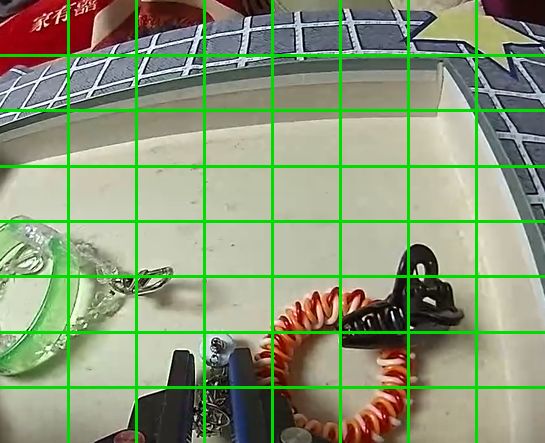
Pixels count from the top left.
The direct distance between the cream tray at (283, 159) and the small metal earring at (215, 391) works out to 112 mm.
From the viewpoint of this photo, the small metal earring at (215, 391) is 117 mm away.
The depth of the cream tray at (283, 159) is 188 mm.
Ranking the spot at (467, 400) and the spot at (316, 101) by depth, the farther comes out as the spot at (316, 101).
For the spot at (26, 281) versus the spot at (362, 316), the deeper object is the spot at (26, 281).
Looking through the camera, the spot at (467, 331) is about 126 mm away.
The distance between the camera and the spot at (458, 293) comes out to 136 mm.
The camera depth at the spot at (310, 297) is 131 mm.
